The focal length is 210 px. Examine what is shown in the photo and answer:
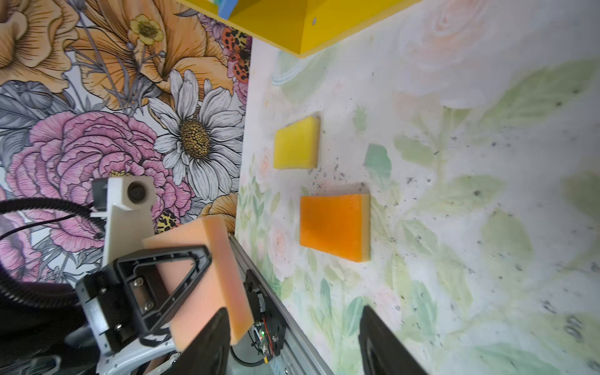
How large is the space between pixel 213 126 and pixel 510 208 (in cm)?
65.9

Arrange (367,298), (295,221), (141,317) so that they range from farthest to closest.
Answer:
(295,221) → (367,298) → (141,317)

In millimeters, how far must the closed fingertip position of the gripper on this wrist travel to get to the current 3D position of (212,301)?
108

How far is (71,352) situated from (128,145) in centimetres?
47.3

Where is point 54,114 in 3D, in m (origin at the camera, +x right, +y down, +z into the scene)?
(-0.530, -0.175, 0.464)

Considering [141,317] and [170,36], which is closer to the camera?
[141,317]

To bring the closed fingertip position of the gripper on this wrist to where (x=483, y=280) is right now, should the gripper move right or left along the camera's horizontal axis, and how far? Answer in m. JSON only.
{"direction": "right", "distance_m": 0.138}

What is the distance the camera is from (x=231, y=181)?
691mm

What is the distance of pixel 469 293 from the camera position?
0.16m

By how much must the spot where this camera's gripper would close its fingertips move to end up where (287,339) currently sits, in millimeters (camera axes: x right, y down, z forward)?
(-11, 182, 278)

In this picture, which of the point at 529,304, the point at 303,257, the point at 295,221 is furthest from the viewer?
the point at 295,221

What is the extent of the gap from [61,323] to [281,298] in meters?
0.29

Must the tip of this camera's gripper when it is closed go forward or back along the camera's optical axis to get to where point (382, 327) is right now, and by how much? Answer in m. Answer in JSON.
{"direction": "back", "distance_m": 0.019}

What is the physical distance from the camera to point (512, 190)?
140 mm

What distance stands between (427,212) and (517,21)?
0.14 m

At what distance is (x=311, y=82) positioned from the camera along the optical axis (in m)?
0.34

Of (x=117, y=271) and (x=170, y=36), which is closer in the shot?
(x=117, y=271)

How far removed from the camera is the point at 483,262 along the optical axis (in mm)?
151

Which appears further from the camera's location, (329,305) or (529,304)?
(329,305)

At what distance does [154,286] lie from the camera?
0.601 ft

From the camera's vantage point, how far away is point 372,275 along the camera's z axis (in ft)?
0.76

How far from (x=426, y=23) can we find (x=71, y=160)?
2.340 ft

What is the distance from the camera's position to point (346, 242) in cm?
23.8

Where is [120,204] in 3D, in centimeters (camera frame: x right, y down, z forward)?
(-16.3, 0.5, 19.6)

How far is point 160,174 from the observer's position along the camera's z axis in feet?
1.93

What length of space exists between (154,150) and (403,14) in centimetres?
60.9

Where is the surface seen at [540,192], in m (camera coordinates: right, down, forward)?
(0.152, -0.004, 0.130)
